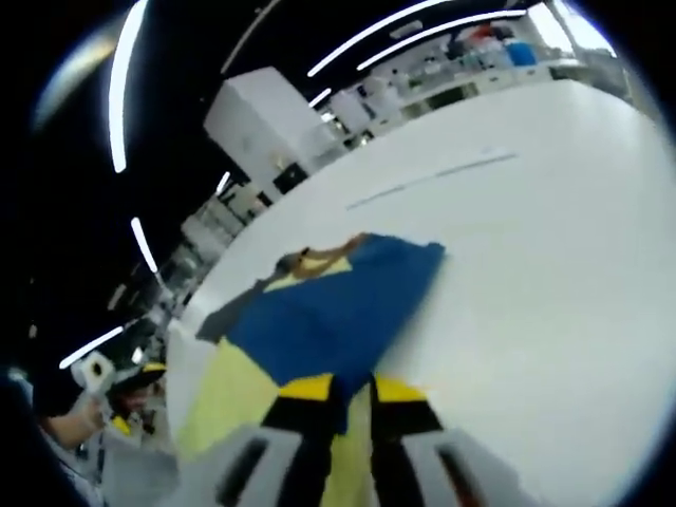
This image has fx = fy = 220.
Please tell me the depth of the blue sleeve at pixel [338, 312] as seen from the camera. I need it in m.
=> 0.186 m
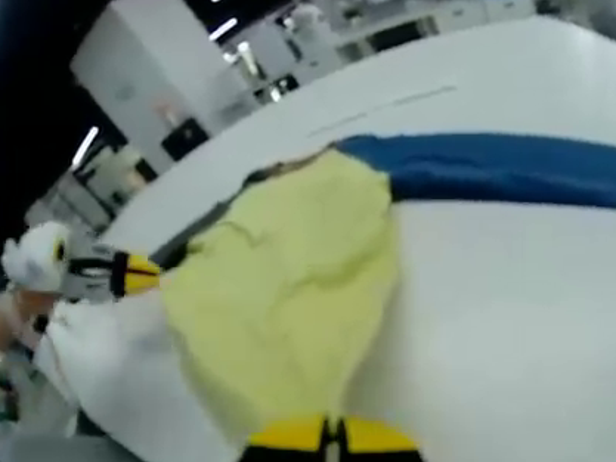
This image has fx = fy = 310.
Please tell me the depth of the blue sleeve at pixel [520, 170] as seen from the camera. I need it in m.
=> 0.224 m
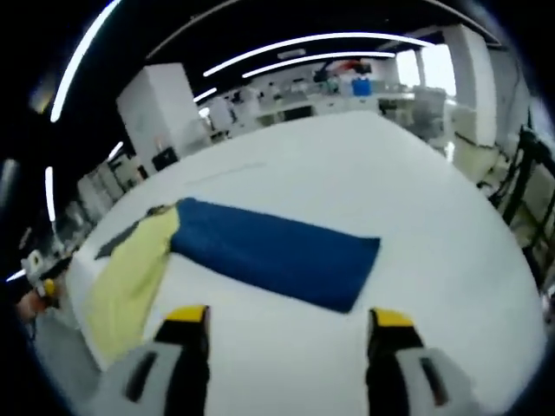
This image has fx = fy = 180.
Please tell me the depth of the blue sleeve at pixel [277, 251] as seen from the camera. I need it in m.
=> 0.207 m
